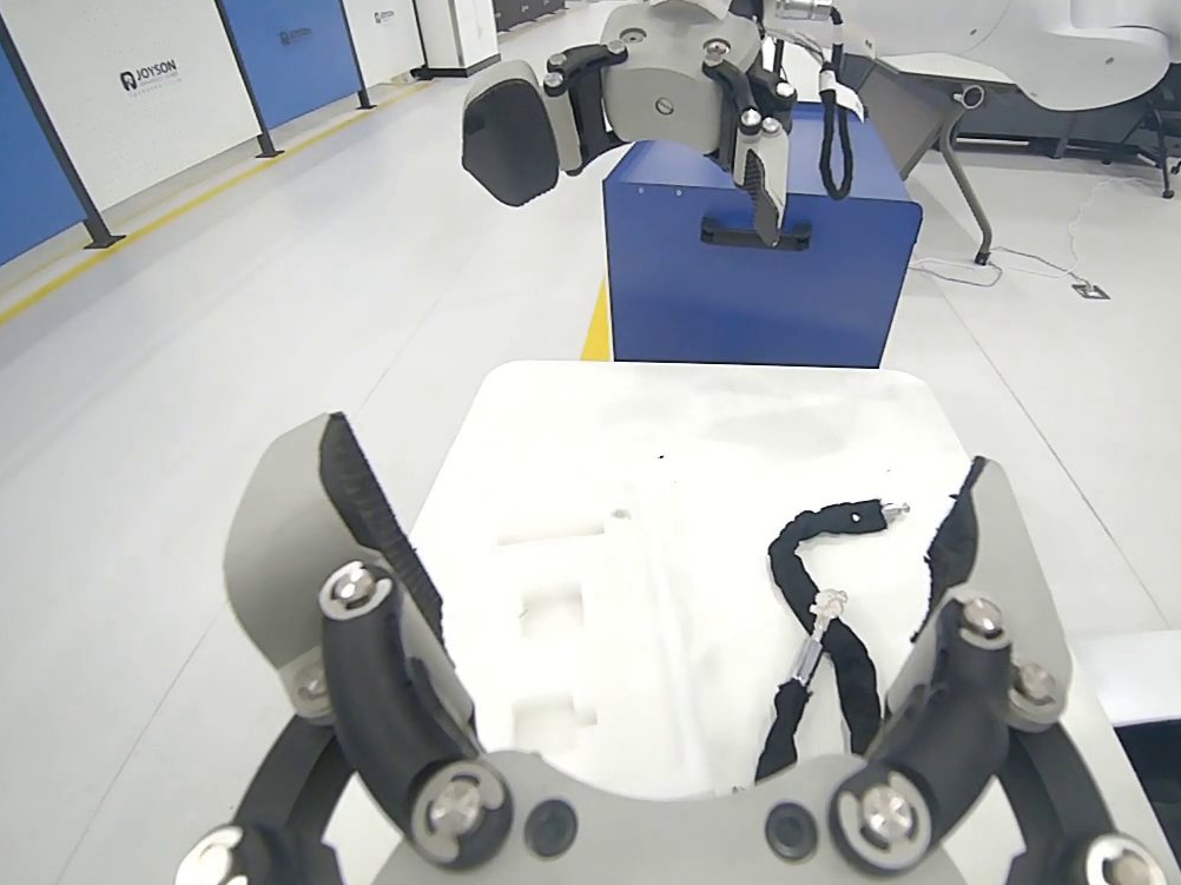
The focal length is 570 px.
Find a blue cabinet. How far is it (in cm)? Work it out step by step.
Position in the image: (757, 306)
Opposite edges: (605, 229), (917, 237)
Span in pixels = sqrt((917 - 605)^2 + (237 - 229)^2) = 312 px
Actual span: about 40.9 cm
Depth = focal length * actual span / span in pixels = 570 * 40.9 / 312 = 74.7 cm
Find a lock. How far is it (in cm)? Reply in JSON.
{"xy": [832, 628], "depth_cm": 45.9}
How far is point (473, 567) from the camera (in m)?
0.485
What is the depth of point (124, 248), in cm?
252.2
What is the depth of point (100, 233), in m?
2.528
